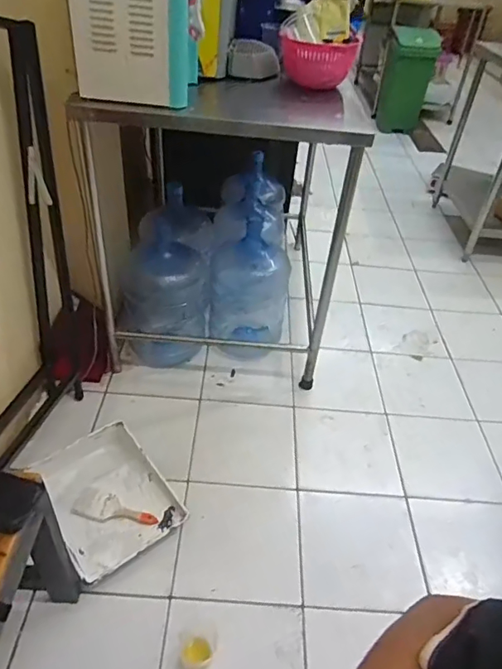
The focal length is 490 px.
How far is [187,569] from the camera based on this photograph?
1209mm

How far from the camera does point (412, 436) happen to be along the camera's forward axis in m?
1.621

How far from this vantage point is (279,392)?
171.3 cm

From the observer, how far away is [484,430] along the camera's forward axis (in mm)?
1660

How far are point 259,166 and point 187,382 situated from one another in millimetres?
1045

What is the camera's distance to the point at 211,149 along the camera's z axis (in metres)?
2.186

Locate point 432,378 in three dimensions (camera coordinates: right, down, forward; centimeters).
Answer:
(68.8, 16.9, 185.6)

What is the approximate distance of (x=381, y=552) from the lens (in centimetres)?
129.1

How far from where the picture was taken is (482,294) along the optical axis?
92.19 inches

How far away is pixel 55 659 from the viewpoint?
1.048m

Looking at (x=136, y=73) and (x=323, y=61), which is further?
(x=323, y=61)

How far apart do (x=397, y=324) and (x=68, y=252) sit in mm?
1461

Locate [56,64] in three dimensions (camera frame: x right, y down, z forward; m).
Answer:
(-0.485, -0.676, 1.219)

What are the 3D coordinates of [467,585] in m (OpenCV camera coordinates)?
(0.548, 0.636, 1.234)

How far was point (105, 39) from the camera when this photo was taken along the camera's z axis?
1.076m

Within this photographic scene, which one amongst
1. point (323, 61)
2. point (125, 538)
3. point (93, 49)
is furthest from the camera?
point (323, 61)

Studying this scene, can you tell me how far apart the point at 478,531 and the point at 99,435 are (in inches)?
43.93

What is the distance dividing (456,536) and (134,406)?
1.043 metres

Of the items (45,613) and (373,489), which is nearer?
(45,613)

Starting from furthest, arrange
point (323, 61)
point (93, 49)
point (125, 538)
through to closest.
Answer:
point (323, 61), point (125, 538), point (93, 49)

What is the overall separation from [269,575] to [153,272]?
104.3cm

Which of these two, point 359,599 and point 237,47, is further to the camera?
point 237,47

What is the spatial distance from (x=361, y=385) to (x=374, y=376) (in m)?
0.097
